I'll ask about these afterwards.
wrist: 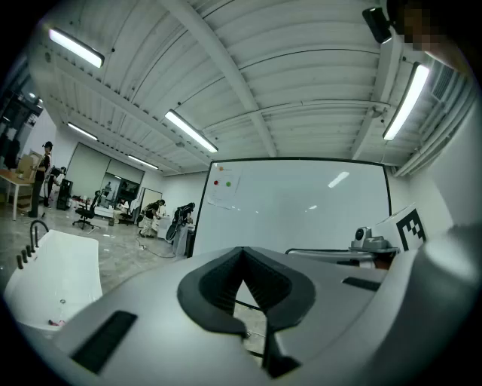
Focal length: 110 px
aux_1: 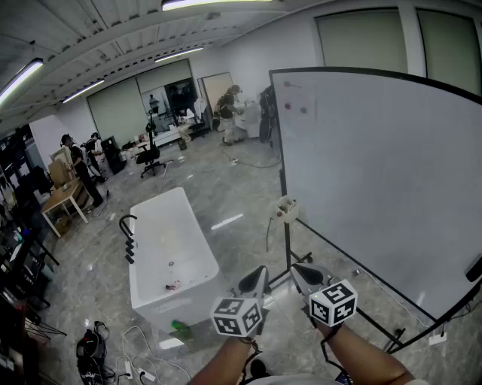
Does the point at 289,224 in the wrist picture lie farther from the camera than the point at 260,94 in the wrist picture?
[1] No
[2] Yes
[1] No
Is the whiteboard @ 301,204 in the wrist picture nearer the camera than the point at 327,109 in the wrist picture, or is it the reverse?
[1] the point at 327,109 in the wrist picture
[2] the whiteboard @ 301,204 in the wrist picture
[2] the whiteboard @ 301,204 in the wrist picture
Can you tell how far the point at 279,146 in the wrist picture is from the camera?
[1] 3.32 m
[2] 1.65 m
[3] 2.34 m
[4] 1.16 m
[3] 2.34 m
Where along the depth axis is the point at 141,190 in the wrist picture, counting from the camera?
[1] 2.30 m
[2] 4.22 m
[2] 4.22 m
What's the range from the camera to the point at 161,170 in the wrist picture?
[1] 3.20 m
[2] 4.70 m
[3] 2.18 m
[2] 4.70 m
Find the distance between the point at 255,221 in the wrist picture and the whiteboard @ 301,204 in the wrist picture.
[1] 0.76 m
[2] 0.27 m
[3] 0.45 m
[2] 0.27 m
